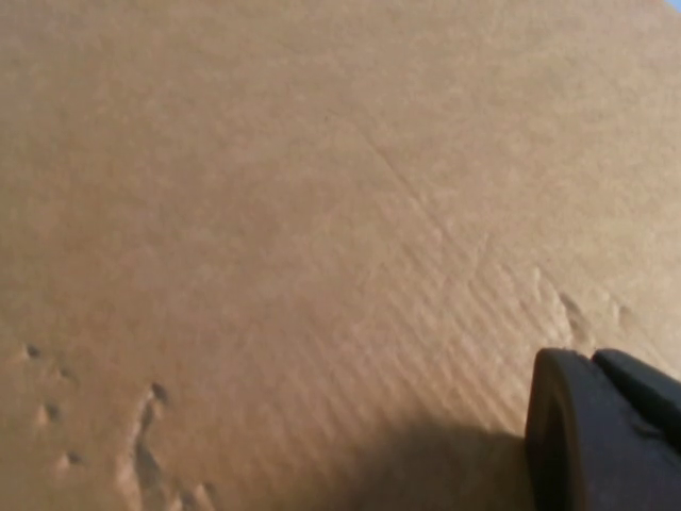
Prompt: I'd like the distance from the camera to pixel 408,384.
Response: Somewhere near 12.0cm.

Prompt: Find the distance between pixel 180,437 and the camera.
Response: 10.3cm, roughly.

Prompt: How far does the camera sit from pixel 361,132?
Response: Somewhere near 15.8cm.

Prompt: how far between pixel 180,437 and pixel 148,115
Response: My estimate is 7.5cm.

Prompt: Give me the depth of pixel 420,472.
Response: Roughly 11.1cm.

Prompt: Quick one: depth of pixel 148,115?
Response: About 14.4cm from the camera.

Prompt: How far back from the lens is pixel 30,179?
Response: 12.5cm.

